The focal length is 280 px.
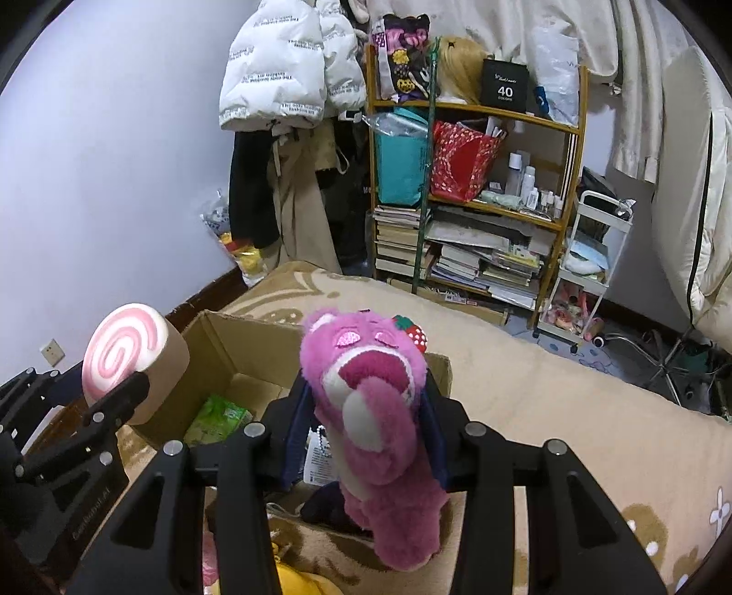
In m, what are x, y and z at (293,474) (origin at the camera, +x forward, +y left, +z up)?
(0.068, 0.020, -0.048)

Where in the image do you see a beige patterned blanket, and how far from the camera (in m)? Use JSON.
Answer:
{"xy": [525, 384], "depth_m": 0.314}

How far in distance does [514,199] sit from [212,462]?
0.99 meters

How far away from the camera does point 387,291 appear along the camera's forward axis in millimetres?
494

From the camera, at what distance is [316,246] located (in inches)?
42.21

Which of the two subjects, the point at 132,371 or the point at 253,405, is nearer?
the point at 132,371

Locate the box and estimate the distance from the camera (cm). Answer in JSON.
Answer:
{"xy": [239, 348], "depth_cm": 28.2}

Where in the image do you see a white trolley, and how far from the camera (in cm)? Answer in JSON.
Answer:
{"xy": [589, 266], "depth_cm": 69.0}

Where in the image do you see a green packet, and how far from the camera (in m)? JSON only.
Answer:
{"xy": [220, 419], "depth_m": 0.242}

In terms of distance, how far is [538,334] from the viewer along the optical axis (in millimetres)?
936

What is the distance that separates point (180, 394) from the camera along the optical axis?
0.23 m

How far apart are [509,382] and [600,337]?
936 millimetres

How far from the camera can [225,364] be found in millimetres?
301

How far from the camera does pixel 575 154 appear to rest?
56.4 cm

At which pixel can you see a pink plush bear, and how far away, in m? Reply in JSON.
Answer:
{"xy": [375, 412], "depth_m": 0.077}

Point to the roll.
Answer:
(121, 355)

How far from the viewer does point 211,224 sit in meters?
0.94

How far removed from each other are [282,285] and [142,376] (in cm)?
41.4

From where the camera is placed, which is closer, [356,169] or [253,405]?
[253,405]

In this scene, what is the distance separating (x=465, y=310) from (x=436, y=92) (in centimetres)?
79.7

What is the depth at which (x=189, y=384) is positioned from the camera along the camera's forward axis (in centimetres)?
24.2

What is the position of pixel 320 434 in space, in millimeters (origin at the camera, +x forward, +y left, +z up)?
(239, 40, -121)
